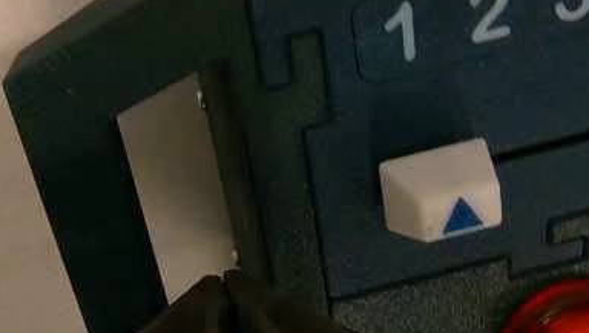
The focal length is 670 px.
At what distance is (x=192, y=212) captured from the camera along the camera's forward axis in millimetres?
204

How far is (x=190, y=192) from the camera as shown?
202mm

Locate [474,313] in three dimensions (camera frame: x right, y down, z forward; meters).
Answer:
(0.037, 0.031, 0.146)

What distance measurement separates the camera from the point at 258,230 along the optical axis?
0.425 ft

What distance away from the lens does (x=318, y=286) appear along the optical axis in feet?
0.44

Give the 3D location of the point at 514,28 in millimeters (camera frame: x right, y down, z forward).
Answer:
(38, -24, 126)

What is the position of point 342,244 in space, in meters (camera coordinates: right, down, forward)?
(0.009, 0.015, 0.133)

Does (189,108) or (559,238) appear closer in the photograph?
(559,238)

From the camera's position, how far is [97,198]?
0.12 meters

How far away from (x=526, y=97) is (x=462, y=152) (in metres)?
0.02

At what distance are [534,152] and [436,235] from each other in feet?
0.10

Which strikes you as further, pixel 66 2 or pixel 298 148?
pixel 66 2

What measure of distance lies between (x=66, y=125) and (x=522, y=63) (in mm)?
83

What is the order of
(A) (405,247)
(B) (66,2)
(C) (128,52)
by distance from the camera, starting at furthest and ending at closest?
(B) (66,2)
(A) (405,247)
(C) (128,52)

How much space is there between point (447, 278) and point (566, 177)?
30mm

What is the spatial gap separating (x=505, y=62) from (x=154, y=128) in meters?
0.10

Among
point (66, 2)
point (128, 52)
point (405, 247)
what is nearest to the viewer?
point (128, 52)

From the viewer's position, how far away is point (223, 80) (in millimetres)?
120

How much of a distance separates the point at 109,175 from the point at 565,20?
8.6 centimetres

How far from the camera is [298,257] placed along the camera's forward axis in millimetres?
132

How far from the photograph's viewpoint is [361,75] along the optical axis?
122 millimetres

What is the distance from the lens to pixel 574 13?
5.05 inches

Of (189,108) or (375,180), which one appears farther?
(189,108)
